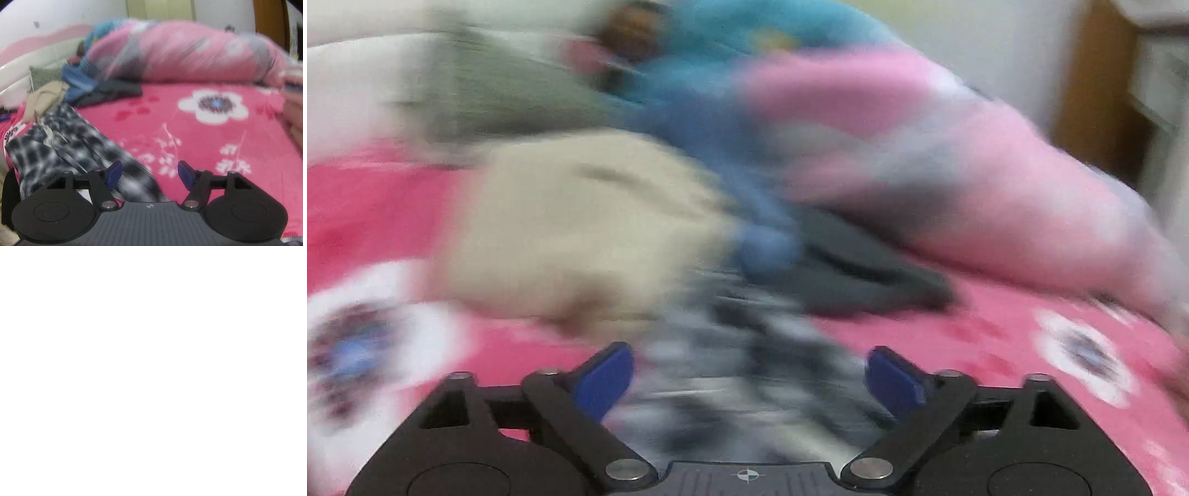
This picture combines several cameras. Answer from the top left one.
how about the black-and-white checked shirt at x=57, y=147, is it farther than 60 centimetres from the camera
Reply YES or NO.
NO
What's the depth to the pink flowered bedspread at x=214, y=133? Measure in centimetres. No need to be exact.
Maybe 32 centimetres.
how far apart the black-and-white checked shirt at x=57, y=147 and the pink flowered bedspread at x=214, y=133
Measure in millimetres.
Roughly 406 millimetres in a straight line.
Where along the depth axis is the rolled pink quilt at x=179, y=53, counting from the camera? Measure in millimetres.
525 millimetres, roughly.
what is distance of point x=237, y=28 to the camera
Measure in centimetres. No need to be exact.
Close to 146 centimetres.
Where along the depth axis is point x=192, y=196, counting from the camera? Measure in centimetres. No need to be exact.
The camera is 6 centimetres from point x=192, y=196.
